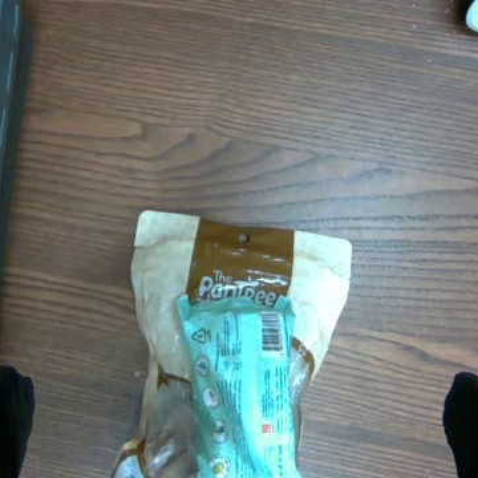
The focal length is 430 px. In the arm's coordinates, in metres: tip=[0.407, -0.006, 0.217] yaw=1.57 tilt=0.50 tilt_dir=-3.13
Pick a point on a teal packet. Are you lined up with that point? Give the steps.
Teal packet: pixel (237, 329)
Where the gripper would land: (234, 304)
Offset right in the picture ≈ 0.002 m
Offset up in the picture ≈ -0.015 m
Picture right, in the arm's axes = (cos(yaw), sin(yaw)) = (cos(1.57), sin(1.57)) = (0.001, 1.000)
Picture up, in the arm's axes = (-sin(yaw), cos(yaw)) = (-1.000, 0.001)
Move = offset right × picture right + offset up × picture up = 0.002 × (0.001, 1.000) + (-0.015) × (-1.000, 0.001) = (0.015, 0.002) m
New position = tip + move = (0.407, -0.006) + (0.015, 0.002) = (0.422, -0.004) m
Distance to move = √(0.015² + 0.002²) = 0.015 m
Lined up (within 0.02 m)? 0.015 < 0.02, so yes
